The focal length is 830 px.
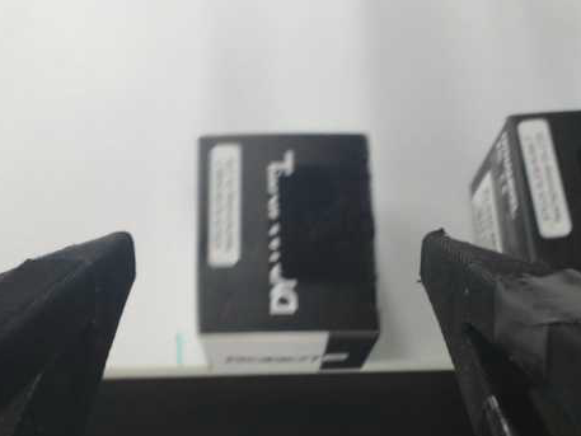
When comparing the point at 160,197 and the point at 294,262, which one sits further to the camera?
the point at 160,197

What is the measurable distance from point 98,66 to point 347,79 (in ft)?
0.304

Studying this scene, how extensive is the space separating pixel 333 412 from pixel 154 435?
0.057 meters

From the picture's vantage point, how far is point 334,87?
0.305m

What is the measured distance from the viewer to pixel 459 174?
29.3 cm

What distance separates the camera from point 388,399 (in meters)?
0.264

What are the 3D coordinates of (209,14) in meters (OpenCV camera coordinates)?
(-0.031, -0.077, 0.315)

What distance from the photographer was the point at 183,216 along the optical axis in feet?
0.939

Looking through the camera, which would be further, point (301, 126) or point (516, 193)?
point (301, 126)

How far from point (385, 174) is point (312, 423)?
3.57 inches

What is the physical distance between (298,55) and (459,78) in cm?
6.0

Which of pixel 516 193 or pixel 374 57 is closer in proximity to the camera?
pixel 516 193

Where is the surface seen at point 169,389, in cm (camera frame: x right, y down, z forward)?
(-3.9, 5.5, 26.5)

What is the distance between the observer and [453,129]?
0.982 feet

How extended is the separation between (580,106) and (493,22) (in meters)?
0.046

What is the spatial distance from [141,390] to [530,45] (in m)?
0.189

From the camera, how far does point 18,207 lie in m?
0.287

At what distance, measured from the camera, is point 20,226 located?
0.932ft

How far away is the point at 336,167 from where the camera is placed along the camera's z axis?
23.5cm

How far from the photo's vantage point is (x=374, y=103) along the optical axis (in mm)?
303

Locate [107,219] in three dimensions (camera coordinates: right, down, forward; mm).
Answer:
(-63, 0, 285)
